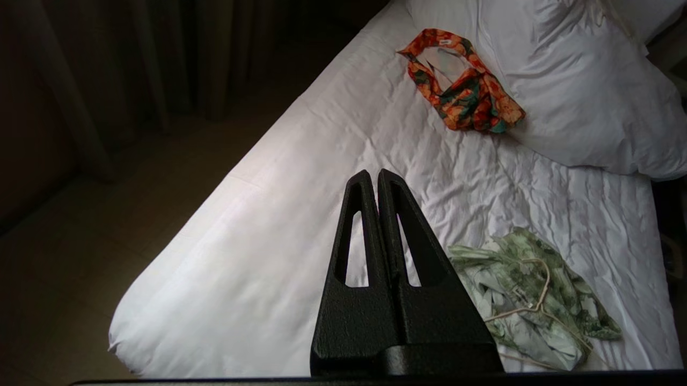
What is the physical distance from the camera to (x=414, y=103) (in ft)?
3.502

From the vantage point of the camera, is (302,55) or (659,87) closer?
(659,87)

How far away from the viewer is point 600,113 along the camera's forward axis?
102.5 centimetres

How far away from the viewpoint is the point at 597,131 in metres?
1.041

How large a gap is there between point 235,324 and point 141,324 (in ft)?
0.472

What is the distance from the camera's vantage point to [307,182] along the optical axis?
2.564ft

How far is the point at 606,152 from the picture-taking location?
3.526 ft

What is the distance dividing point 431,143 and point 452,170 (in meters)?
0.100

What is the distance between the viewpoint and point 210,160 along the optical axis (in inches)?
54.98

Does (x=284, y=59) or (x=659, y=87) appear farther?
(x=284, y=59)

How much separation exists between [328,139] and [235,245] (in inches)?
14.35

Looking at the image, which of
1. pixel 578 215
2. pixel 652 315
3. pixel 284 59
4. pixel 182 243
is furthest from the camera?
pixel 284 59

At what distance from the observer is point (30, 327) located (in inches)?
37.66

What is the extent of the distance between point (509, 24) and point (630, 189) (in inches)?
27.15

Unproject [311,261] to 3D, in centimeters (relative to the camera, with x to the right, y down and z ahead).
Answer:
(-6.3, 12.6, 68.8)

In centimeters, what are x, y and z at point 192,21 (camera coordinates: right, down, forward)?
(-46.9, -55.1, 107.1)

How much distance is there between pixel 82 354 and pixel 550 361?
1.186 meters

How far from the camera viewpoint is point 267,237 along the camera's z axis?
68.3cm

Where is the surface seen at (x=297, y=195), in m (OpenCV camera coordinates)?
(-0.099, -0.006, 0.757)

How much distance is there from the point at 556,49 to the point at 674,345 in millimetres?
840

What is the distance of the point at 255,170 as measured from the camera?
0.756 m

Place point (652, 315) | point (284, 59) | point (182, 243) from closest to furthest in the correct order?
point (182, 243), point (652, 315), point (284, 59)

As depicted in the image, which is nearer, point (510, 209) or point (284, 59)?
point (510, 209)
